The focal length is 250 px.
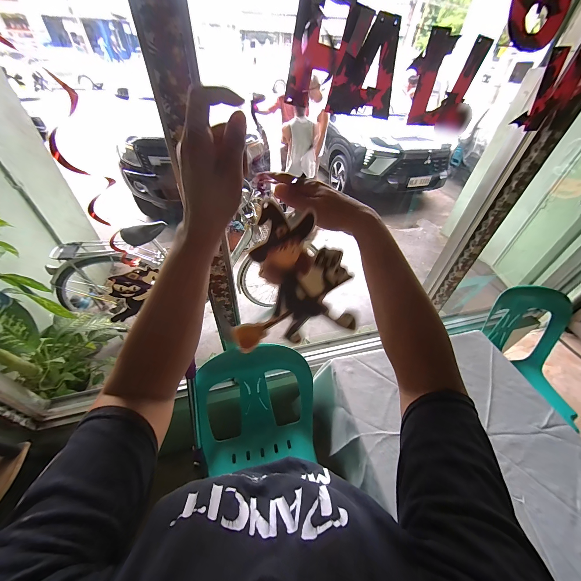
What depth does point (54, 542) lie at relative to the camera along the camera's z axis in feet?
0.54

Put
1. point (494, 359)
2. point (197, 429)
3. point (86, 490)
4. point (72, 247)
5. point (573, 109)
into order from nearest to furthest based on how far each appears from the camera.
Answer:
point (86, 490), point (573, 109), point (197, 429), point (494, 359), point (72, 247)

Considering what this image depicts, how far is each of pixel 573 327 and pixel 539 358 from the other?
118.1 cm

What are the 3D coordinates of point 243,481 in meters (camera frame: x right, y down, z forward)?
(-0.055, 0.222, 0.285)

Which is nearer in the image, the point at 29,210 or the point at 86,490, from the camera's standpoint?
the point at 86,490

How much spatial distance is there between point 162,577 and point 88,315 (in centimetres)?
130.9

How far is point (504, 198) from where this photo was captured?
668 mm

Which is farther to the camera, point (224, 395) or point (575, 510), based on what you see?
point (224, 395)

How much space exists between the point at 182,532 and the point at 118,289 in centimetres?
45.8

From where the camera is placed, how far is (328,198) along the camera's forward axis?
0.977ft

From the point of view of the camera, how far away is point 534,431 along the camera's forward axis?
0.68m

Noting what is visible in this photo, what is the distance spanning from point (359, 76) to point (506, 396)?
3.087 ft

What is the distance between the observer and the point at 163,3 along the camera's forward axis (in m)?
0.29

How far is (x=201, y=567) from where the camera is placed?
188mm

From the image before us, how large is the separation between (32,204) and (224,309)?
1.75 m

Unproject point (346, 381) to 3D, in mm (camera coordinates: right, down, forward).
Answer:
(172, 282, 758)

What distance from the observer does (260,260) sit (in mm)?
305

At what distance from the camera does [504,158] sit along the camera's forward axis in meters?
0.65

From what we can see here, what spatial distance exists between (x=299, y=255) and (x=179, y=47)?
313mm

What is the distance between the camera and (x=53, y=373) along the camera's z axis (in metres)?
0.99

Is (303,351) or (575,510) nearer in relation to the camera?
(575,510)

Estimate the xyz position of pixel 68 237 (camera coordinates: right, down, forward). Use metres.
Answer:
(-1.562, -0.371, 1.725)

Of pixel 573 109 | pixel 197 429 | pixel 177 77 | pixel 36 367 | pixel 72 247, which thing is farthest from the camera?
pixel 72 247
